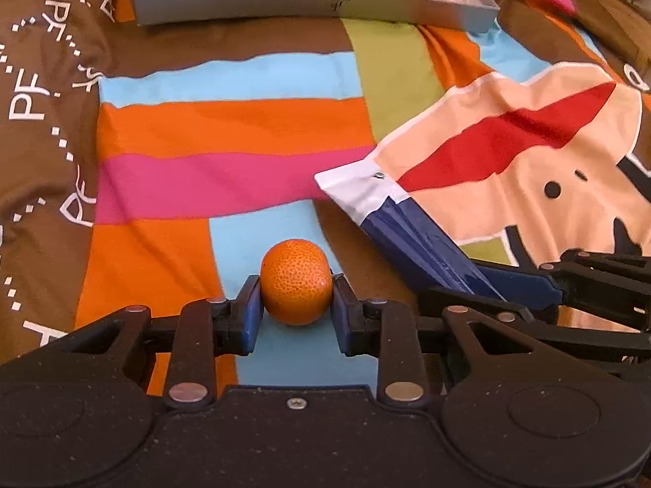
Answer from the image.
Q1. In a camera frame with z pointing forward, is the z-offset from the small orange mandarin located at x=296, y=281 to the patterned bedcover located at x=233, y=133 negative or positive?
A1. positive

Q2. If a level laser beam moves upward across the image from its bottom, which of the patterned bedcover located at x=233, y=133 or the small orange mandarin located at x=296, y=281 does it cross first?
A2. the small orange mandarin

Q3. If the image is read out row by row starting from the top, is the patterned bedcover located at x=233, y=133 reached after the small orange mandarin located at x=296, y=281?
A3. no

